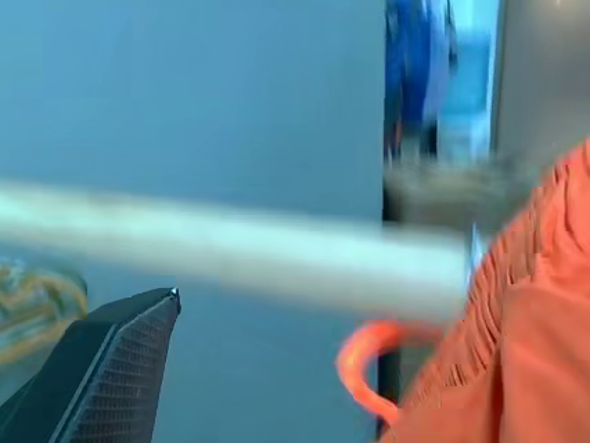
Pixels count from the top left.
Query: Can you tell how far the spot at pixel (580, 310) is from the camera?
Result: About 7.6 centimeters
Query: Could you estimate how far the spot at pixel (76, 330) is from the camera?
Result: About 8.2 centimeters
Query: what is distance of the spot at pixel (96, 380) to the camera
Result: About 7.0 centimeters
Query: What's the range from the camera to the spot at pixel (579, 357)?
Result: About 7.4 centimeters
Query: Distance from camera to the spot at pixel (578, 285): does it exceed 4.1 centimeters?
Result: Yes
Query: What is the distance between the spot at pixel (580, 310) and the spot at pixel (76, 330), measured point to point?
Result: About 7.4 centimeters
Query: How far is the spot at pixel (513, 439) from where the picture was taken?
Result: About 7.3 centimeters
Query: How far away does the spot at pixel (524, 317) sit from the point where this was shot?
Result: About 8.0 centimeters
